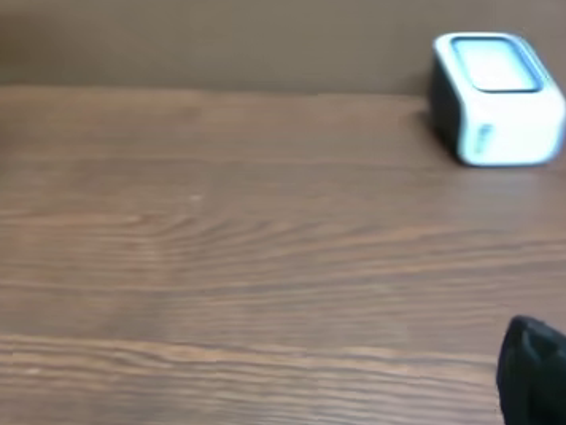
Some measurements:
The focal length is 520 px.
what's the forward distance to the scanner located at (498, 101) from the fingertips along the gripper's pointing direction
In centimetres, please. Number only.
36.0
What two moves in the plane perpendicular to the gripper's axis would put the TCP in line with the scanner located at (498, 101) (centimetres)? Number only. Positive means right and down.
24.6, 7.8
